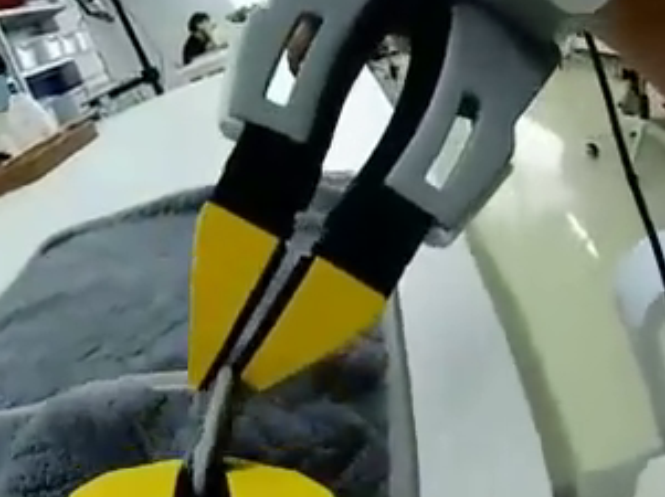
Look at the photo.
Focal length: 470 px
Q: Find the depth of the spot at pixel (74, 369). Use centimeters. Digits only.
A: 22.3
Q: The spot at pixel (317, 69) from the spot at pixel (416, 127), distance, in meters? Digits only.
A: 0.030
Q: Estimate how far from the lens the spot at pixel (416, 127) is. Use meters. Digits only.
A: 0.121
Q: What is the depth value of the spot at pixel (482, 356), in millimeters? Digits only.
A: 177
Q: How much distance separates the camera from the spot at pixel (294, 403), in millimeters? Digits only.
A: 173
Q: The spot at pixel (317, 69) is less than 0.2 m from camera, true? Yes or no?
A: yes
